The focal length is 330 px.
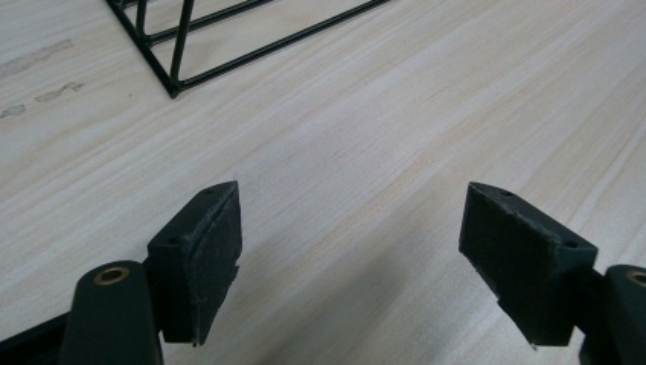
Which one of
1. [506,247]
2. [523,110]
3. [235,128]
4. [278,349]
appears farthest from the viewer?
[523,110]

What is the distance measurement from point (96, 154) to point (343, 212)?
104 mm

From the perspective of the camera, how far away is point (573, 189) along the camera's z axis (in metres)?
0.153

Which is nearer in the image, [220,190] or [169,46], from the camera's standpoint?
[220,190]

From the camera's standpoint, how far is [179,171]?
0.447 ft

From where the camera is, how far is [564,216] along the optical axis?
5.75 inches

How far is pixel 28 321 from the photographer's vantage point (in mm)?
109

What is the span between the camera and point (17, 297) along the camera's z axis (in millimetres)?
112

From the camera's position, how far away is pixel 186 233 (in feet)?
0.224

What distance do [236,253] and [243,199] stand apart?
4.2 cm

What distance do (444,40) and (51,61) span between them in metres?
0.198

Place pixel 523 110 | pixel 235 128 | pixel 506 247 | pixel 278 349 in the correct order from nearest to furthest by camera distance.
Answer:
pixel 506 247, pixel 278 349, pixel 235 128, pixel 523 110

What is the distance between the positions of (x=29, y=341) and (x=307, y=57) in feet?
0.496

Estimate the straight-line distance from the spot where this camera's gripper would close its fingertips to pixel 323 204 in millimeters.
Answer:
25

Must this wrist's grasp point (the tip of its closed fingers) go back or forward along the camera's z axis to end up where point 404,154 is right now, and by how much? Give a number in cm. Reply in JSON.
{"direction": "forward", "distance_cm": 3.7}

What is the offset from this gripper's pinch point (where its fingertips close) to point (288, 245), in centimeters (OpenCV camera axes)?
(-2.3, 1.7, 1.5)

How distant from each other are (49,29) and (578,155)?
10.42 inches

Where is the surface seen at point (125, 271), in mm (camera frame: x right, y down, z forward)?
(-39, 18, 65)

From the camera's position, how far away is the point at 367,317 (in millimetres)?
120

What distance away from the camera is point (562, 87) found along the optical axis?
179mm

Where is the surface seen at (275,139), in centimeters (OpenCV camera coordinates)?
(-2.1, -1.9, 14.7)

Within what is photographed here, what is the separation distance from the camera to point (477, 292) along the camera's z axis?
12.8cm

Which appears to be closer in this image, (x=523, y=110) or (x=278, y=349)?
(x=278, y=349)

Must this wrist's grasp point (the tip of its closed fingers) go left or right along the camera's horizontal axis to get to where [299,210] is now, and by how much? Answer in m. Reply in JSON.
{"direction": "left", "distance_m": 0.019}

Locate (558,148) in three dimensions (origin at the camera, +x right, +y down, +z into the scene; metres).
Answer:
(0.116, -0.017, 0.162)

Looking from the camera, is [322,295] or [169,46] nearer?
[322,295]

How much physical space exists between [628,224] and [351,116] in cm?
13.4
